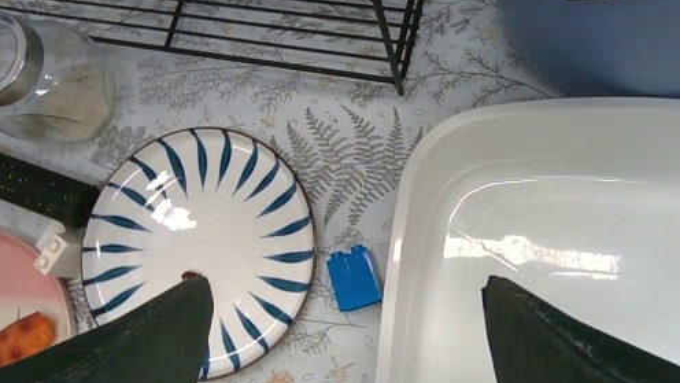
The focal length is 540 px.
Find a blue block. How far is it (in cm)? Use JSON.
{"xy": [353, 269], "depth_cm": 38.5}
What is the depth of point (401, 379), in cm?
35.3
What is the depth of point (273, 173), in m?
0.432
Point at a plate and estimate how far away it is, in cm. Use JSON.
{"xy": [206, 201], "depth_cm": 44.4}
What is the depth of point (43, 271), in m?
0.429
